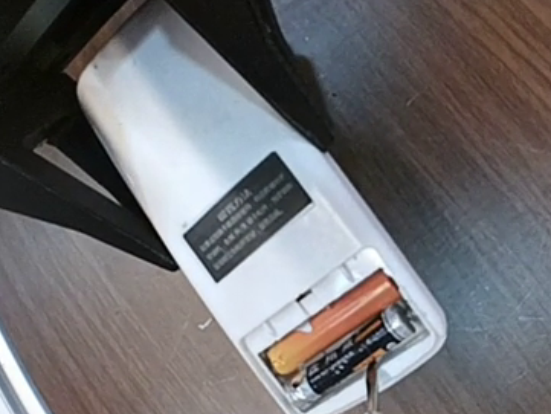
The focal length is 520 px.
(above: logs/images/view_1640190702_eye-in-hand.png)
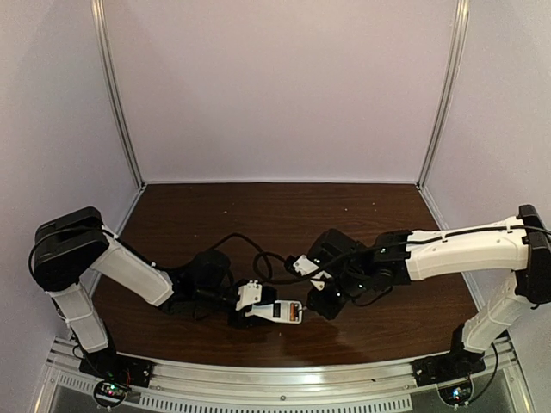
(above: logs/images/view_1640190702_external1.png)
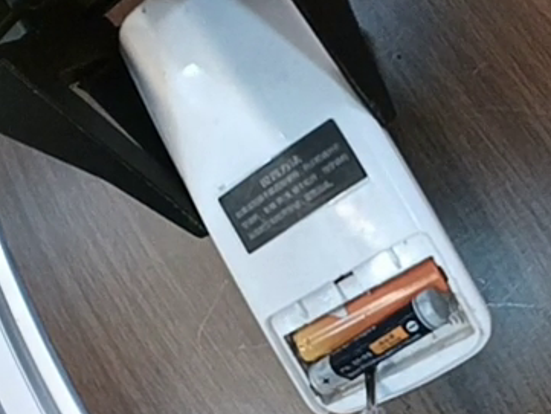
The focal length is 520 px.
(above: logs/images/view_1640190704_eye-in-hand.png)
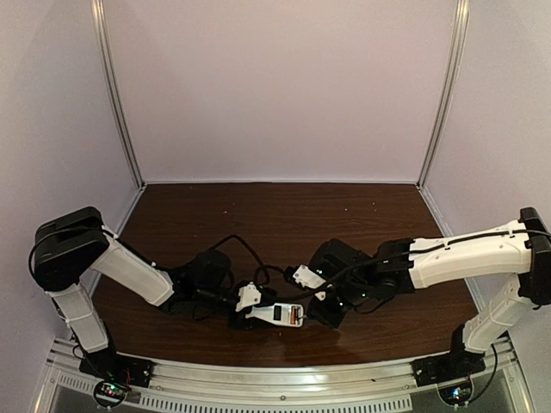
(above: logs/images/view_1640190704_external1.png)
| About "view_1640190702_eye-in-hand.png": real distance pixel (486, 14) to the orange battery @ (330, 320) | 12.7 centimeters |
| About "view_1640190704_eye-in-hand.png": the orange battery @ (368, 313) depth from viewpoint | 12.2 centimeters |
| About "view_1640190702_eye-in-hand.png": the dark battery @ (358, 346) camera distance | 13.3 centimeters |
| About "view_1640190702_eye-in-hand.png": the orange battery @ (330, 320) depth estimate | 13.4 centimeters |
